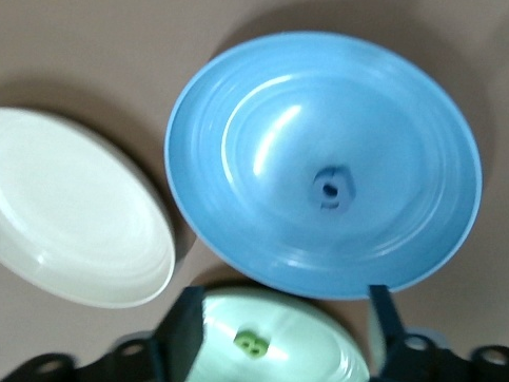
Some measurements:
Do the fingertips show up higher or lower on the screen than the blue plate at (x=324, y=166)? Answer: Lower
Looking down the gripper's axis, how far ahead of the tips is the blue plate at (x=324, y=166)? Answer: Approximately 11.3 centimeters
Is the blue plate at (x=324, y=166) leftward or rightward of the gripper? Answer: Right
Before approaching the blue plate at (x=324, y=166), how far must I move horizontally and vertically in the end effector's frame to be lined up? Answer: Right: 1.9 centimeters, up: 3.7 centimeters
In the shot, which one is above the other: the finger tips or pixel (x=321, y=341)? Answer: The finger tips
